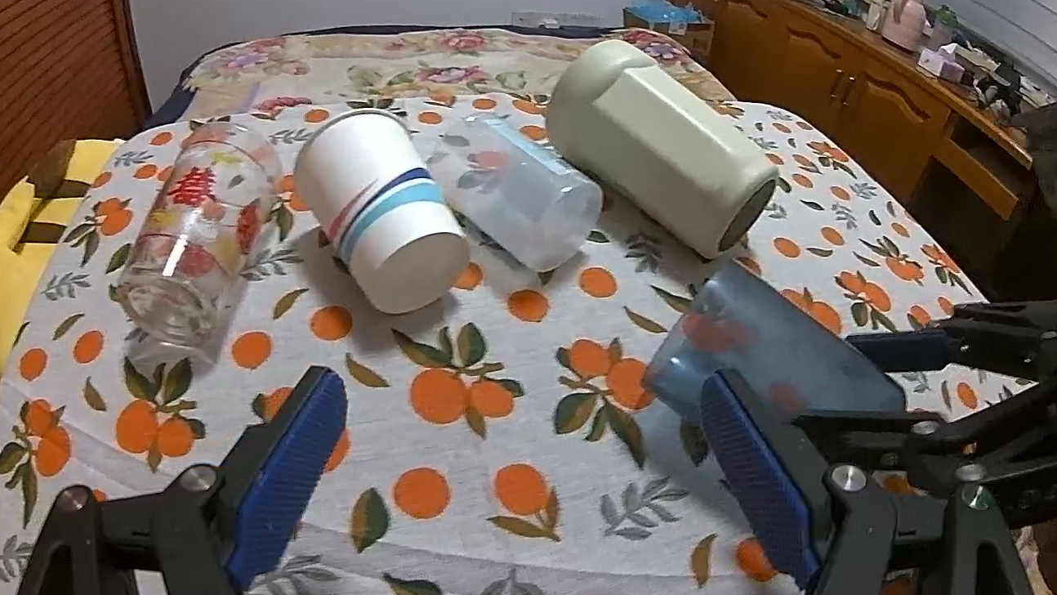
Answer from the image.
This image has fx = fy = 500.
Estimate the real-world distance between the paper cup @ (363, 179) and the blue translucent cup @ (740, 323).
16.8 centimetres

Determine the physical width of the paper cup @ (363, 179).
5.5 centimetres

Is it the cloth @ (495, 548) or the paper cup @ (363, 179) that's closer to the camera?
The cloth

